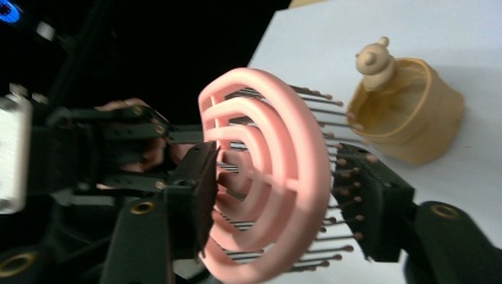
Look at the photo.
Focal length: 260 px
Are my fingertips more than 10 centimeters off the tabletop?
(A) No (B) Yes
B

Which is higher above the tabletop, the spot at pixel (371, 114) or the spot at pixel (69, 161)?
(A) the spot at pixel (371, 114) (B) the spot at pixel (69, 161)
B

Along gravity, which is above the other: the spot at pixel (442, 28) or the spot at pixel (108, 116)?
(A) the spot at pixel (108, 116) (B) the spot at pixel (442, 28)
A

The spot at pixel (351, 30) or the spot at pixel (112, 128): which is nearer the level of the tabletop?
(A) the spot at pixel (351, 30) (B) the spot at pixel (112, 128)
A

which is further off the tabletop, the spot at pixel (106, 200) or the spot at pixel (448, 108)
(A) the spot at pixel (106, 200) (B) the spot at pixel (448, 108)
A

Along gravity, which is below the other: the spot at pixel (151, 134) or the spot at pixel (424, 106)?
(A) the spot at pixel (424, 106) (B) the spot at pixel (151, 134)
A

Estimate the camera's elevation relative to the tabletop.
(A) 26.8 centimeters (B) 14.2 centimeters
A

